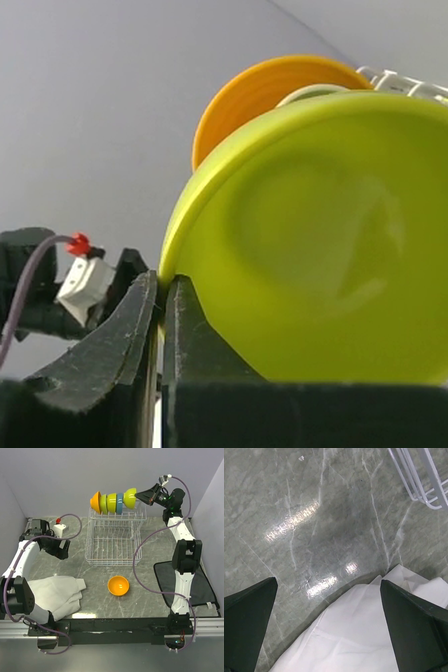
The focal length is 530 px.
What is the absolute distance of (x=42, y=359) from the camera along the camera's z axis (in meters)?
0.961

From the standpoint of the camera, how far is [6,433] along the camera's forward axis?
0.031m

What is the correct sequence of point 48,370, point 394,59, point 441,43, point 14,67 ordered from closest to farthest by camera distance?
1. point 48,370
2. point 441,43
3. point 394,59
4. point 14,67

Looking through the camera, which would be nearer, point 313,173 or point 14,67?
point 313,173

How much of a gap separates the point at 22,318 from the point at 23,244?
87 millimetres

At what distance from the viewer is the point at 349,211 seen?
0.591 feet

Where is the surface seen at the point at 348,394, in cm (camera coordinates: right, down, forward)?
(0.8, 1.1, 3.4)

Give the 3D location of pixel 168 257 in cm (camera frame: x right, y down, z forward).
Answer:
(-1.5, 0.9, 13.6)

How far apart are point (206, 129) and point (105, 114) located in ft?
1.795

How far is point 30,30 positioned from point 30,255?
1.292ft

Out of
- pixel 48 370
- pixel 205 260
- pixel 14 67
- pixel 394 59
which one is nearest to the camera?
pixel 48 370

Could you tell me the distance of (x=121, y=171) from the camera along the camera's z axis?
0.866m

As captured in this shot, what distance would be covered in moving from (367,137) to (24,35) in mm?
741

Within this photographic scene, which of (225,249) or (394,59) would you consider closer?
(225,249)

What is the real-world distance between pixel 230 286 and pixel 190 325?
3.24 inches

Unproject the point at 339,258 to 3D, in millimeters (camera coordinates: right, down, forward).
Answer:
(40, 12, 186)

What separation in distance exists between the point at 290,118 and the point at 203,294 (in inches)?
2.82

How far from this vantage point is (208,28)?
811 mm

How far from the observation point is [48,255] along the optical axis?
572 millimetres

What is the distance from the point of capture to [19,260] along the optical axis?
55.6cm

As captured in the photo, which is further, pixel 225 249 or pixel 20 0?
pixel 20 0

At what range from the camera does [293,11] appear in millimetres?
783

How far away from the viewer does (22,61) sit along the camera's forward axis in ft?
2.547
